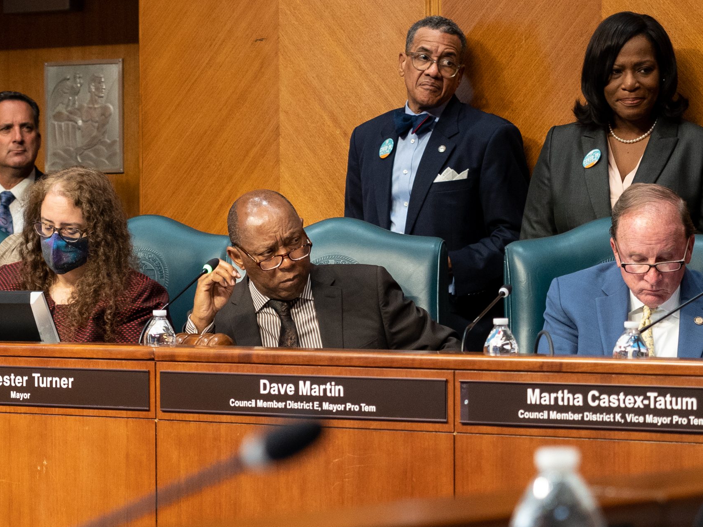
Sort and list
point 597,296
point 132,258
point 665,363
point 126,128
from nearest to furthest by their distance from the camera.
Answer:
point 665,363
point 597,296
point 132,258
point 126,128

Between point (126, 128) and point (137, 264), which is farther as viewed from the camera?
point (126, 128)

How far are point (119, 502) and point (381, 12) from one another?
5.11m

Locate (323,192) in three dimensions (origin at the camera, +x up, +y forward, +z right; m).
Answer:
(0.30, 9.99, -0.12)

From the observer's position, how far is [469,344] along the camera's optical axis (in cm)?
782

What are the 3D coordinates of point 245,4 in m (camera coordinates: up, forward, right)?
(1.13, 10.30, -0.46)

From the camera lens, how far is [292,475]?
479cm

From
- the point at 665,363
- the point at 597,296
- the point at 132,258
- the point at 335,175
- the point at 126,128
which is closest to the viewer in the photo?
the point at 665,363

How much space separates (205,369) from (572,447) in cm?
95

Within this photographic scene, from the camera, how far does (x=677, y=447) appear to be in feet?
14.2

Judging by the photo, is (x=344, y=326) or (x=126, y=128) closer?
(x=344, y=326)

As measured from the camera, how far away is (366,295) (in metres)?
6.65

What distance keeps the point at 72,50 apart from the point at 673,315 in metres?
6.53

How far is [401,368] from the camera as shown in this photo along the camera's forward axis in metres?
4.77

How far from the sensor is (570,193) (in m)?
8.01

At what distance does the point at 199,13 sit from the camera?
1043 cm

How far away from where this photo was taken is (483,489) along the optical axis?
15.3 ft

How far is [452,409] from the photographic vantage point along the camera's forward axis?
4692 millimetres

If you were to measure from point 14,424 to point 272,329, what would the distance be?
1533 millimetres

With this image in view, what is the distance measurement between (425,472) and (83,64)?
775 cm

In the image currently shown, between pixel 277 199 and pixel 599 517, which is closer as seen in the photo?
pixel 599 517

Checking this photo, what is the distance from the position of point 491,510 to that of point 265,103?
8.16 metres

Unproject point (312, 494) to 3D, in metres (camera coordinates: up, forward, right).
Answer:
(-0.47, 4.79, -0.08)
